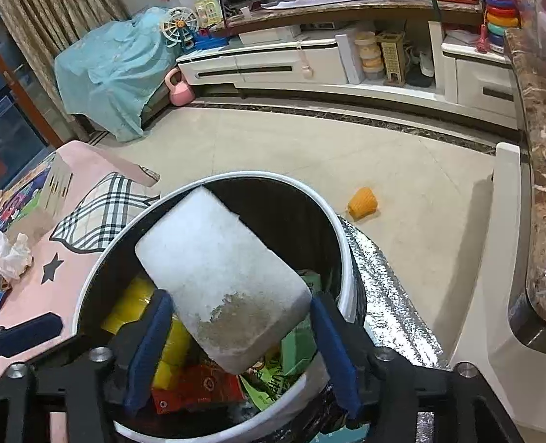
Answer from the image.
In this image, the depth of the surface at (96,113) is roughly 176.0 cm.
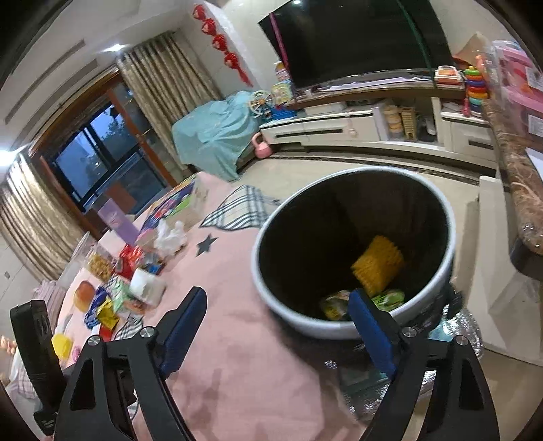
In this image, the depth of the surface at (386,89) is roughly 78.8 cm.
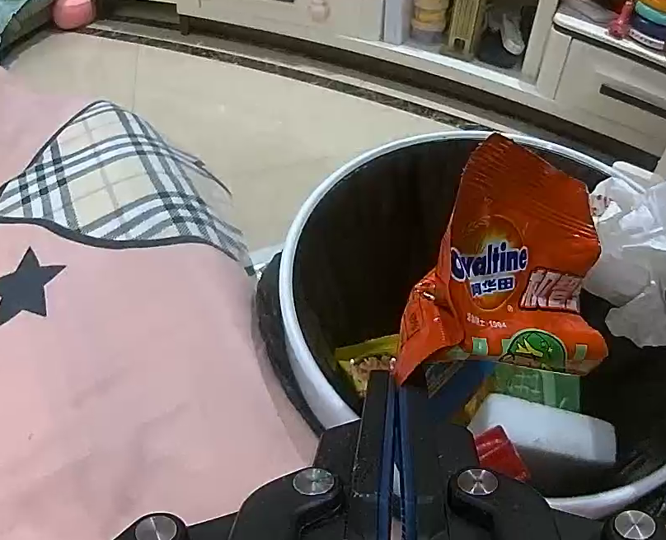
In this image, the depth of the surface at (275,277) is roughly 22.9 cm.
